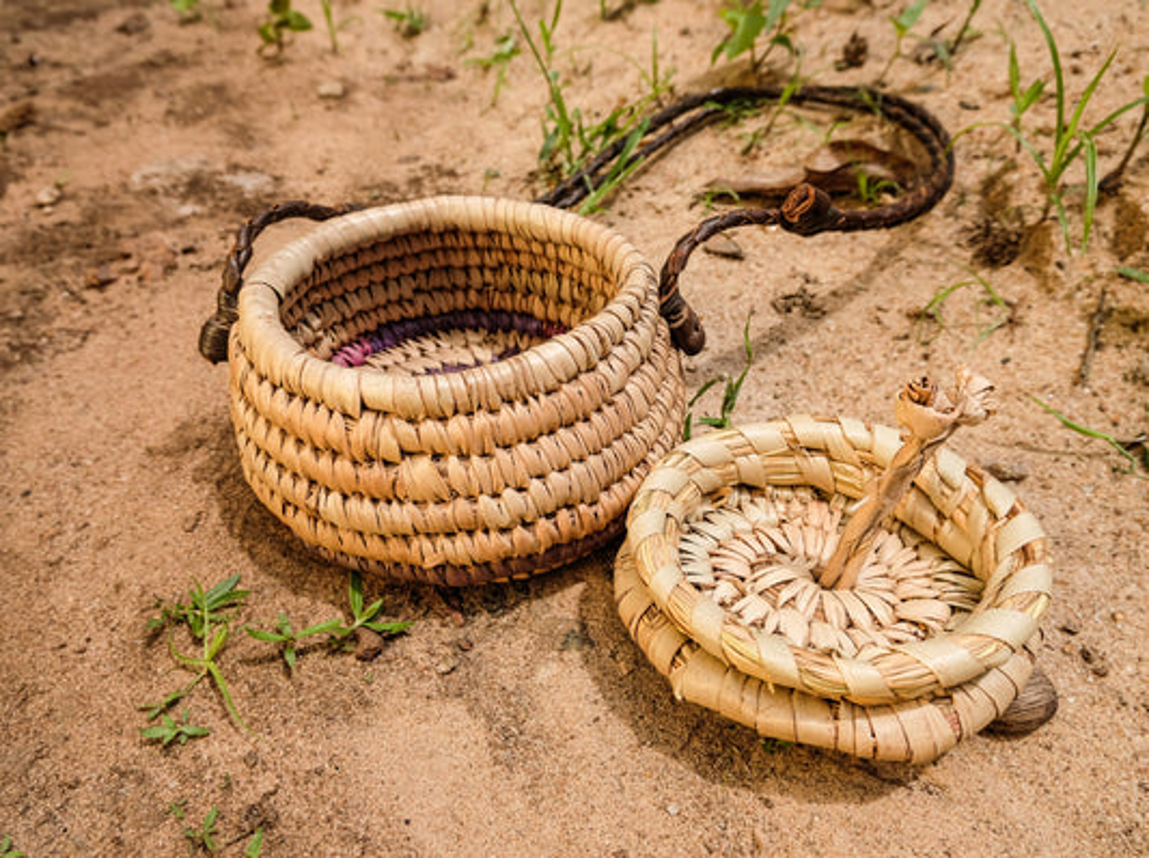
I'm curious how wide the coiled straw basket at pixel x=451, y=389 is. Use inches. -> 6.6 in
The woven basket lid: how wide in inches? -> 5.8 in
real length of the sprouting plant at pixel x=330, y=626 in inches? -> 2.3 in
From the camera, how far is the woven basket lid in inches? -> 14.6 in
